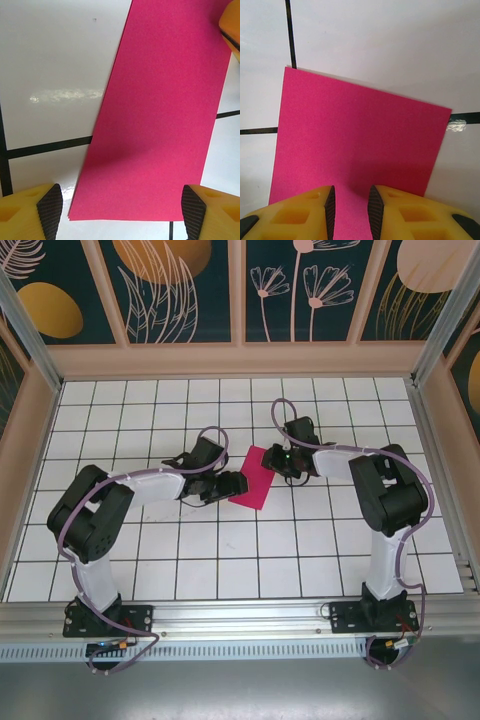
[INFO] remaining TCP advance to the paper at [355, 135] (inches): 0.6
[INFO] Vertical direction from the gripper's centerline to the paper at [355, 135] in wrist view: up
